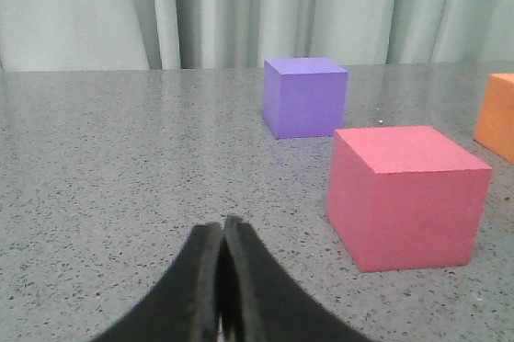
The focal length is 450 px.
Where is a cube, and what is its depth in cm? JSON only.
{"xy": [406, 197], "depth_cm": 22.3}
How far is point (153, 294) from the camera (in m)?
0.082
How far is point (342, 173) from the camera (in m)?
0.260
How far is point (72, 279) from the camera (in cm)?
23.4
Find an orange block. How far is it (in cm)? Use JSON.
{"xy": [494, 130], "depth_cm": 37.9}
